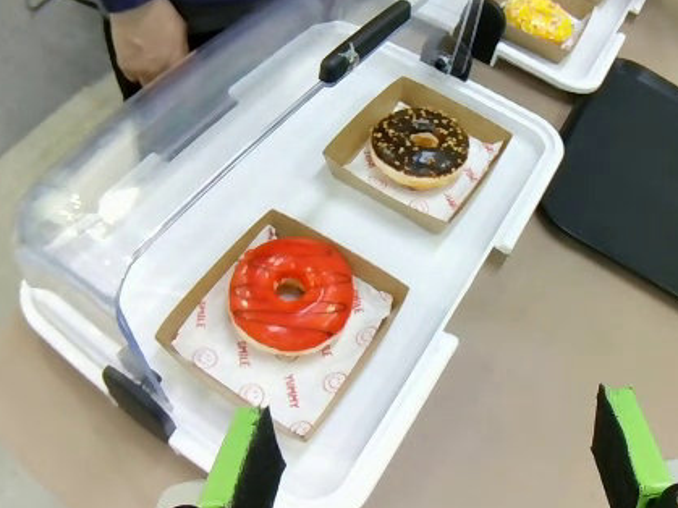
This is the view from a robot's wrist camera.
[request] In this picture, how far from the camera is point (x=453, y=418) (millimetres)? Tell me briefly.
[reply] Roughly 419 mm from the viewpoint.
[request] Figure out whether the red donut at (x=292, y=295) or point (x=65, y=36) is nearer the camera. Tell me briefly.
[reply] The red donut at (x=292, y=295) is nearer.
[request] Say which is nearer to the lens: point (x=107, y=266) or point (x=546, y=377). Tell me briefly.
[reply] Going with point (x=107, y=266).
[request] Estimate, in the real 3D scene, the distance from the red donut at (x=292, y=295) to point (x=348, y=505). (Unit: millimetres) Tell me briefly.
[reply] 159 mm
[request] From the camera, how far is point (x=224, y=494) (millimetres)? Tell me briefly.
[reply] Looks like 108 mm.
[request] How much distance separates the camera from point (x=348, y=505) (millimetres)? Tell me briefly.
[reply] Approximately 356 mm.
[request] what depth is point (x=194, y=143) at
(Unit: millimetres) Tell me briefly.
[reply] It's about 331 mm away.
